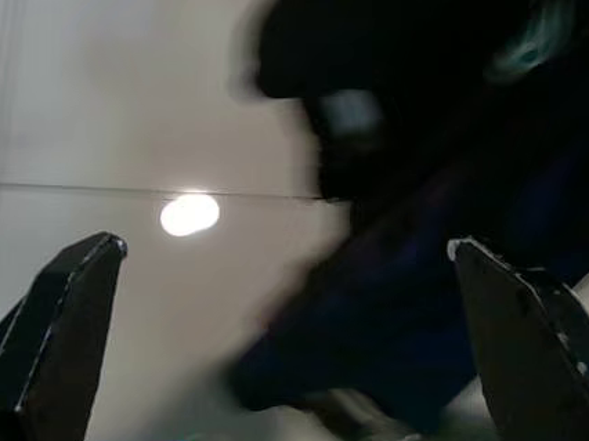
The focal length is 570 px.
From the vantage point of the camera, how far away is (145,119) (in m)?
0.833

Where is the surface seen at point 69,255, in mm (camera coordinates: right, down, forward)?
(-40, 6, 97)

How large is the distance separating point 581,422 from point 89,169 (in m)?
0.795

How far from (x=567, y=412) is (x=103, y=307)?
0.247 ft

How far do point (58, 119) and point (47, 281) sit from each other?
2.584 feet

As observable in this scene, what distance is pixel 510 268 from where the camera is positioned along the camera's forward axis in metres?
0.096

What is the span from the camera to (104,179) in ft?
2.601

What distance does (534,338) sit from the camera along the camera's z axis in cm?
8.8

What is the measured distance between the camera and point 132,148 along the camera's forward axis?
81.6 centimetres

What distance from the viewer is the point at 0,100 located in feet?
2.533

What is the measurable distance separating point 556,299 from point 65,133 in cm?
80.8

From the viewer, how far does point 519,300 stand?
93 mm

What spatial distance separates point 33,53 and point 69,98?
0.302 ft

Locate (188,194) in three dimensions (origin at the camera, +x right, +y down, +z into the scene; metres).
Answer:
(-0.159, -0.041, 0.830)

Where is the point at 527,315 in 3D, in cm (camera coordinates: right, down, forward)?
(3.5, 1.4, 9.0)

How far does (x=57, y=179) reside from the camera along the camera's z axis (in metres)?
0.773

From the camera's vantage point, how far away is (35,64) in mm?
798

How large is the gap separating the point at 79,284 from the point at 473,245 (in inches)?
2.89
